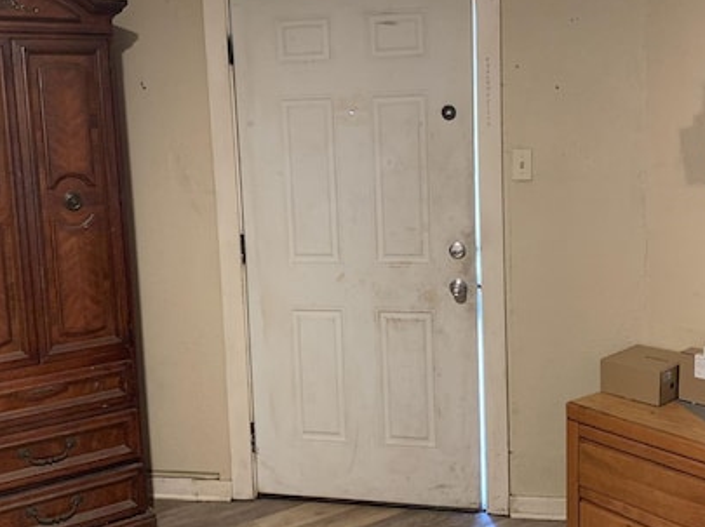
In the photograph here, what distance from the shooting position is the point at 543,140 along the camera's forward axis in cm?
291

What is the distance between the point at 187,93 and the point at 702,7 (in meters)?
1.82

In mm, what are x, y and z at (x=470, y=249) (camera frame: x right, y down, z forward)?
(428, -51, 3021)

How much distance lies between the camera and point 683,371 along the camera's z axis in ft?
8.79

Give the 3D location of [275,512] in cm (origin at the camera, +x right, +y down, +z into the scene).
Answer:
(-29, 95, 324)

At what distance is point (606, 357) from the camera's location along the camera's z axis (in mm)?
2882

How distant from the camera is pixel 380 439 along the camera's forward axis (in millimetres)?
3216

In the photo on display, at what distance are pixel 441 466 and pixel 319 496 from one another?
50cm

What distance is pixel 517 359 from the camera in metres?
3.06

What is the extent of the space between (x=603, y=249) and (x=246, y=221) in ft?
4.32

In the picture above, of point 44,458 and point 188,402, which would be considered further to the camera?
point 188,402

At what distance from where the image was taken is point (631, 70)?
9.31 ft

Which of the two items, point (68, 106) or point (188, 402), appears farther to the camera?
point (188, 402)

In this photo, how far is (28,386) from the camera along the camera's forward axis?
109 inches

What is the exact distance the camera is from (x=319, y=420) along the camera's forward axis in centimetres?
326

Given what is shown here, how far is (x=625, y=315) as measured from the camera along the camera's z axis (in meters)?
2.97

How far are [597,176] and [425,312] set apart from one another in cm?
78

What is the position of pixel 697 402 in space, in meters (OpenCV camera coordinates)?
(1.09, 0.44, 2.65)

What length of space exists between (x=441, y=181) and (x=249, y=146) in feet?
2.40

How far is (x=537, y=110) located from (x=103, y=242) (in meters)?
1.56
